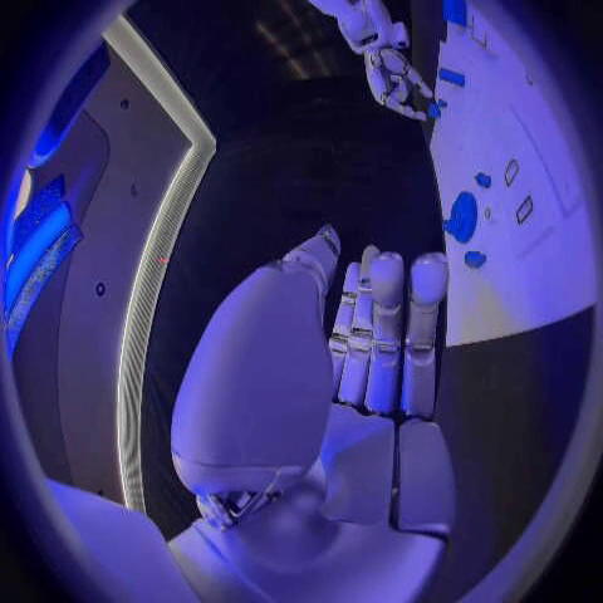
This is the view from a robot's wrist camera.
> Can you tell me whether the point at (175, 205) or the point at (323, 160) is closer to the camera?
point at (323, 160)
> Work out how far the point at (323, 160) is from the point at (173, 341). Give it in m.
1.421
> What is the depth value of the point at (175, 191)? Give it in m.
1.249
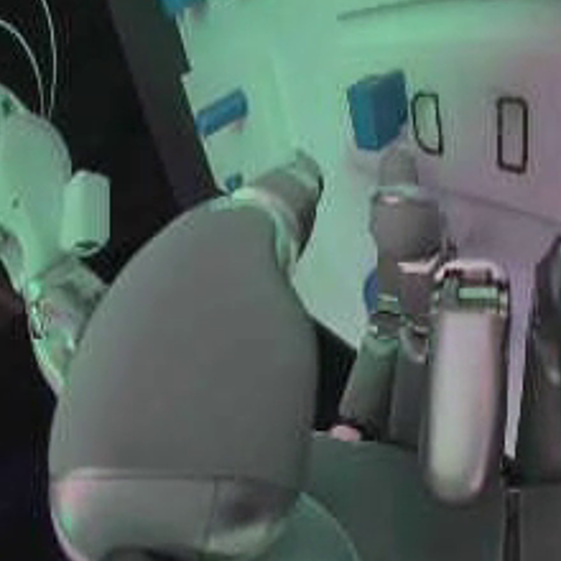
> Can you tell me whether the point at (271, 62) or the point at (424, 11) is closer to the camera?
point at (424, 11)
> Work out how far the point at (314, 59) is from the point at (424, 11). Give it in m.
0.072
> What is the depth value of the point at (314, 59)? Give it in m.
0.169
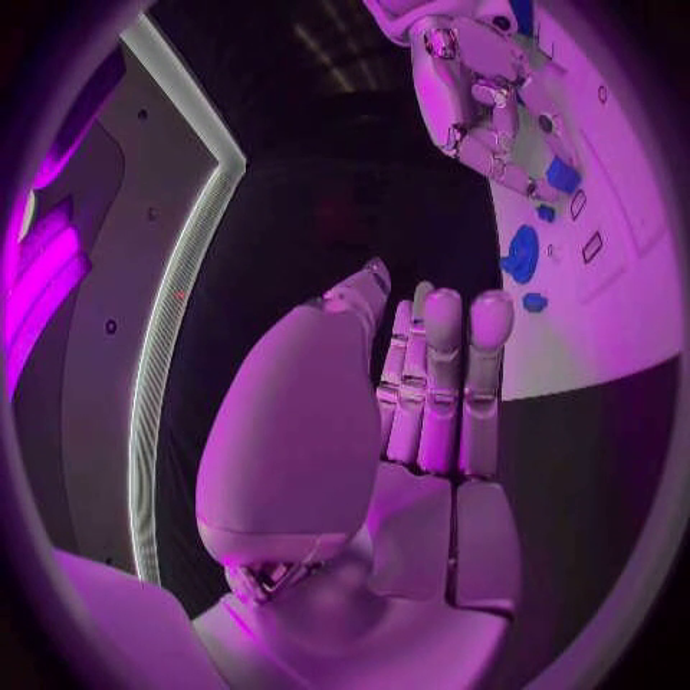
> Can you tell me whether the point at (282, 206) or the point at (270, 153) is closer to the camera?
point at (282, 206)
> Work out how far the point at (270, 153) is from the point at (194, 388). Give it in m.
1.621
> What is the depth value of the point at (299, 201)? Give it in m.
1.009
